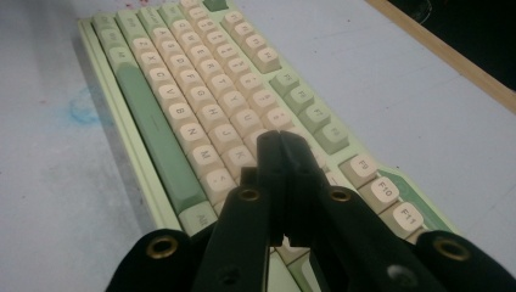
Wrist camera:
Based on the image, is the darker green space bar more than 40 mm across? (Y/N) N
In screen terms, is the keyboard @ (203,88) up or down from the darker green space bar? up
